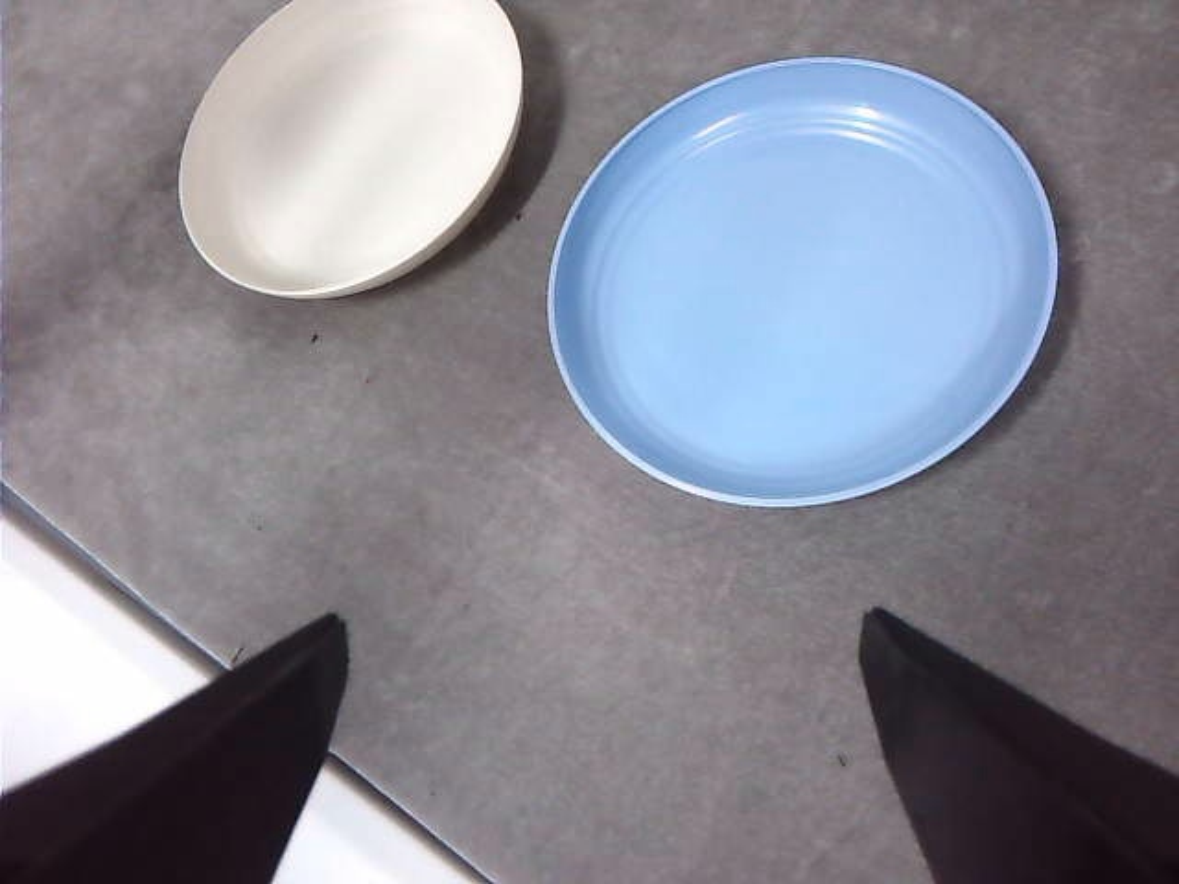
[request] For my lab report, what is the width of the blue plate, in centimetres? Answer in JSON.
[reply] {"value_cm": 19.7}
